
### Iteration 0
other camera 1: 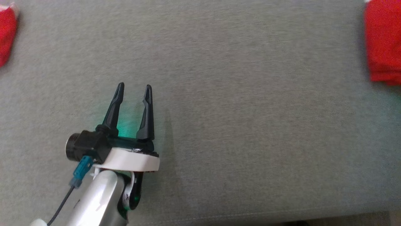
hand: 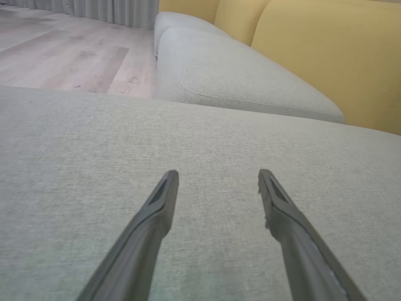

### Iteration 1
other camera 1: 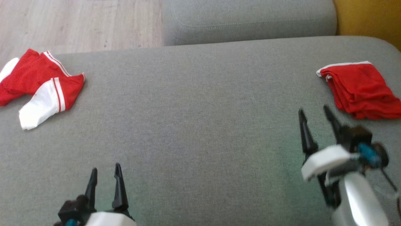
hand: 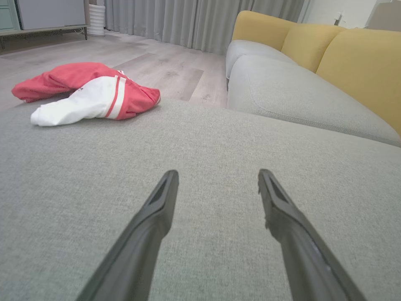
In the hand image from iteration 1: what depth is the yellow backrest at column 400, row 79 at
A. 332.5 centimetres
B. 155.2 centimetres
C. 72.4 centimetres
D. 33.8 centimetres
C
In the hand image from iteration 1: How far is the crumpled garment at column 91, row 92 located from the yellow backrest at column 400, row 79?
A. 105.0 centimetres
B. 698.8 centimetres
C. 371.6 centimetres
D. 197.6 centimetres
A
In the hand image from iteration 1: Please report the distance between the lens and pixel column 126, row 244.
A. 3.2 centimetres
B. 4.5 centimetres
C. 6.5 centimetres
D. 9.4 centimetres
C
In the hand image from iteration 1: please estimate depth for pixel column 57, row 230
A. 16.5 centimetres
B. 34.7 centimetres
A
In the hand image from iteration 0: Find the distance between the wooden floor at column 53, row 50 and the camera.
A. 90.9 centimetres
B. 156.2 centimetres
B
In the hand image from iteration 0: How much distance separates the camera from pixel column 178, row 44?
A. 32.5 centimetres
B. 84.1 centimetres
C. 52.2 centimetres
B
